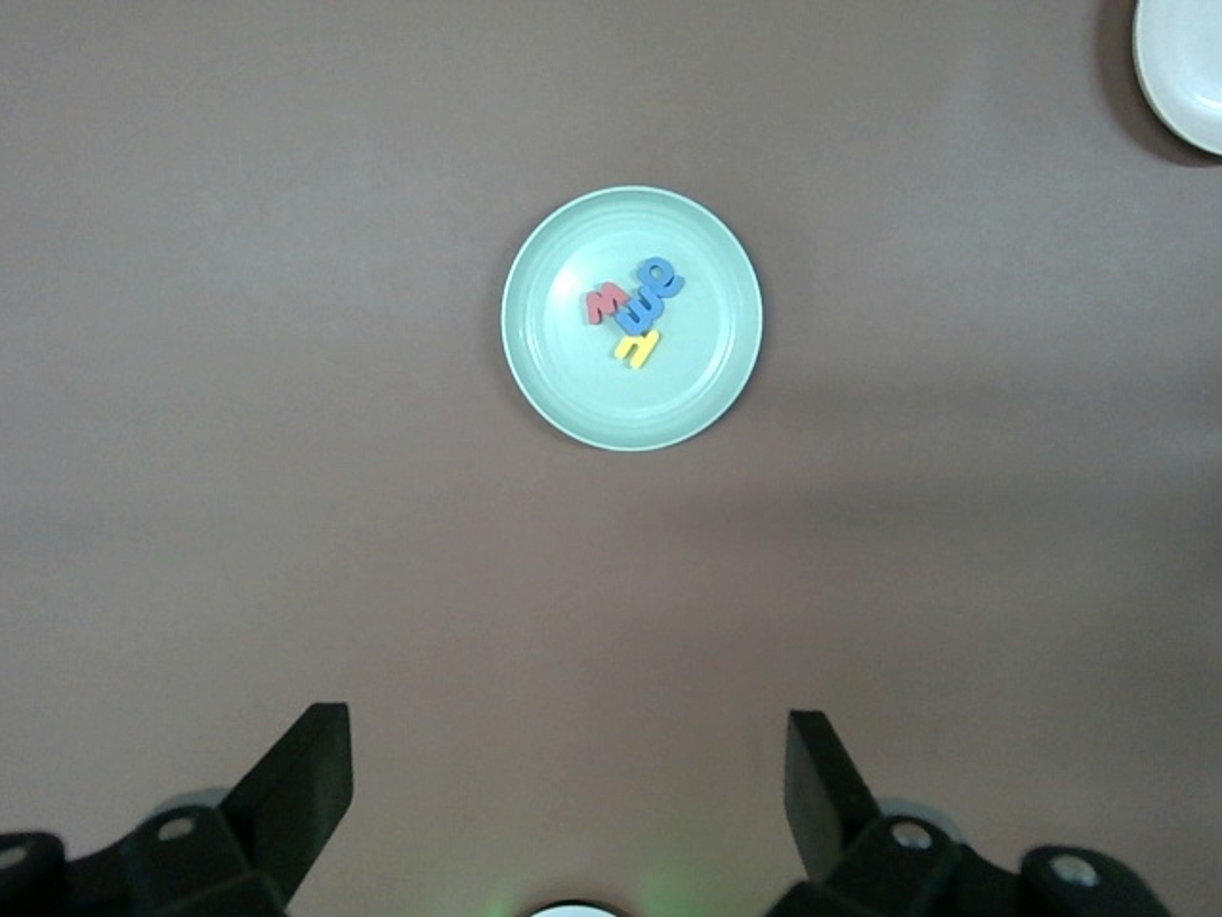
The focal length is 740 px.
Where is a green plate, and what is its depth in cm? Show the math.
Location: (573, 375)
Edges: (632, 188), (632, 451)
Apparent span = 451 - 188 = 263 px
Physical span ≈ 20.0 cm
Distance = focal length × physical span / apparent span = 740 × 20.0 / 263 = 56.3 cm
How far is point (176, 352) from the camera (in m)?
0.590
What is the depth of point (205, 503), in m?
0.617
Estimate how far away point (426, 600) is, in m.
0.638
